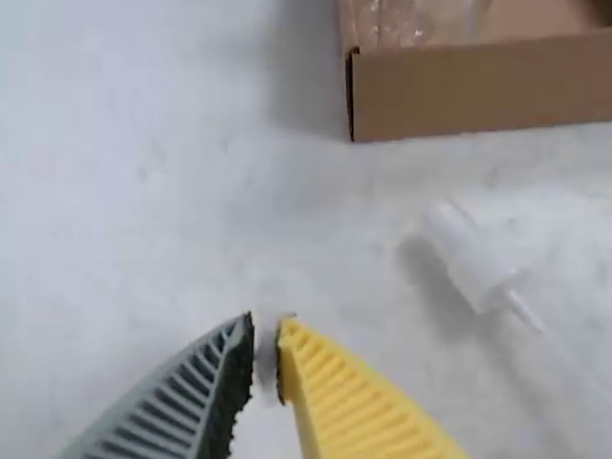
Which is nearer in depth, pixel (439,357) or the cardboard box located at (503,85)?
Pixel (439,357).
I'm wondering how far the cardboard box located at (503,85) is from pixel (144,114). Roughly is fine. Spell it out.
Eighteen centimetres.
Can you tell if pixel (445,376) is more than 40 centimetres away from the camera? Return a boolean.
False
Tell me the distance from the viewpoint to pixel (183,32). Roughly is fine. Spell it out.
Thirty-two centimetres.
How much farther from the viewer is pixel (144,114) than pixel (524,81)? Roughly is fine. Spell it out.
Five centimetres.
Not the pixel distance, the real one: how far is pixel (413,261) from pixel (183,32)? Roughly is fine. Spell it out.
Twenty-one centimetres.
